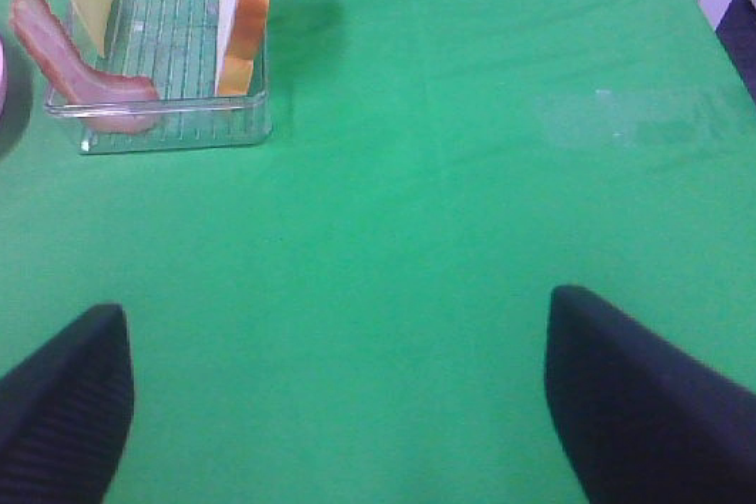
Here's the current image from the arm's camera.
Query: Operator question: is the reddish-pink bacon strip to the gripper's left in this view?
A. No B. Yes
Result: B
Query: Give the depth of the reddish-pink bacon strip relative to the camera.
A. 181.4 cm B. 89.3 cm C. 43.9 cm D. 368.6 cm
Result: C
